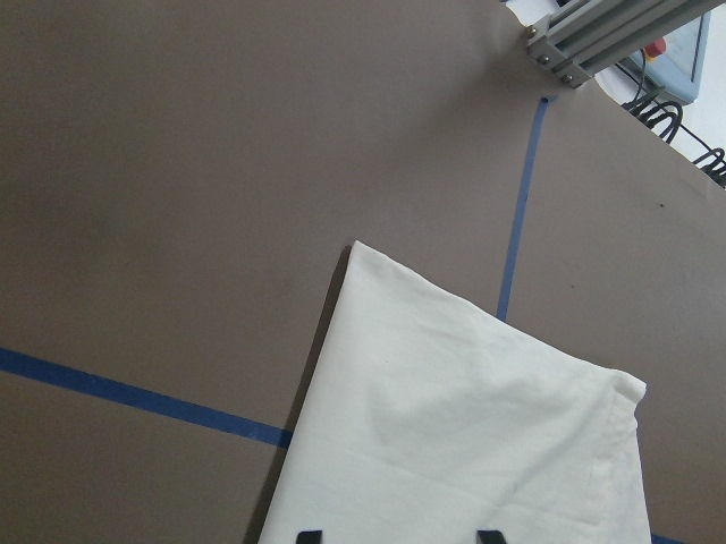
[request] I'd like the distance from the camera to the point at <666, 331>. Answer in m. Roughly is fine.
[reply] 0.52 m
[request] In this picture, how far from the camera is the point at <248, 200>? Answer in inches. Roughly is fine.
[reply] 13 in
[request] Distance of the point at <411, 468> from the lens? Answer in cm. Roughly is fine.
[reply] 35 cm
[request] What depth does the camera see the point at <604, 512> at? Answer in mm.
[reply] 432 mm
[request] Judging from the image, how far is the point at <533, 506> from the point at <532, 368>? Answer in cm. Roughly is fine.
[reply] 10 cm
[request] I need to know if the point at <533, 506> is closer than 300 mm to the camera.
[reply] no
